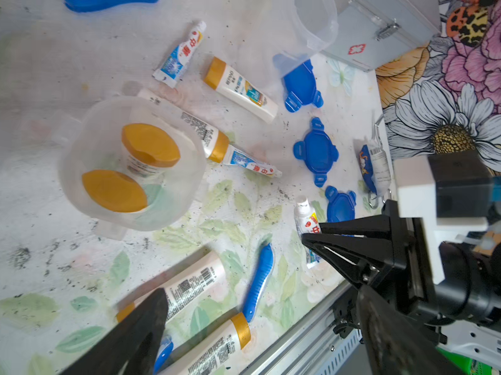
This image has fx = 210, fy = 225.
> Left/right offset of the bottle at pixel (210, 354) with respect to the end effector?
6.6 cm to the left.
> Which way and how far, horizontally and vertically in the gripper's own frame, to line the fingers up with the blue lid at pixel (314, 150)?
9.6 cm to the right / 4.6 cm down.
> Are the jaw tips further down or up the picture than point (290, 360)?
Up.
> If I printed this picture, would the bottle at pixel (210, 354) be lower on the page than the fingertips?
Yes.
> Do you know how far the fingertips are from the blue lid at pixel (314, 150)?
About 34.6 cm.
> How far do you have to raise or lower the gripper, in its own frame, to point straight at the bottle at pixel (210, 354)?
20.1 cm down.
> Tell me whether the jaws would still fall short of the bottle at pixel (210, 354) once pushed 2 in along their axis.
Yes.
